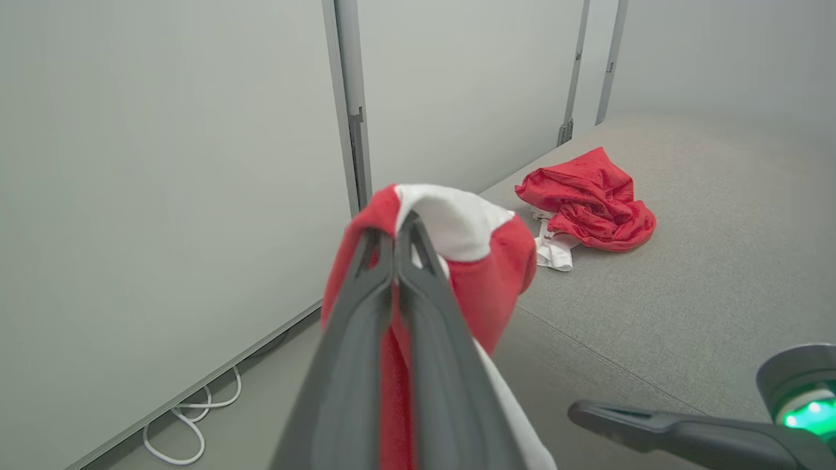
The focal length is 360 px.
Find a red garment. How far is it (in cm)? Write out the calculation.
Location: (579, 188)
Edge pixels: (556, 165), (630, 249)
Apparent size = √((630 - 556)² + (249 - 165)²) = 112 px
Physical size ≈ 15.5 cm
Depth = focal length · physical size / apparent size = 360 · 15.5 / 112 = 49.8 cm
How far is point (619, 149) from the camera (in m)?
0.821
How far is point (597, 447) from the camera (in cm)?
41.6
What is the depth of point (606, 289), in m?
0.462
